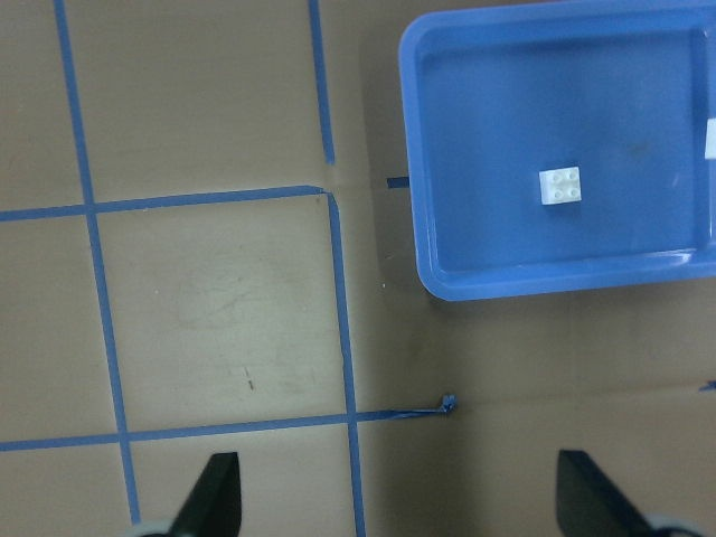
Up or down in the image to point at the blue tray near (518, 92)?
Up.

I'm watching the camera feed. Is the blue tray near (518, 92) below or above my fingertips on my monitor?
Above.

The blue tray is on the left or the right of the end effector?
Right.

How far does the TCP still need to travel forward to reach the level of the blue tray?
37.8 centimetres.

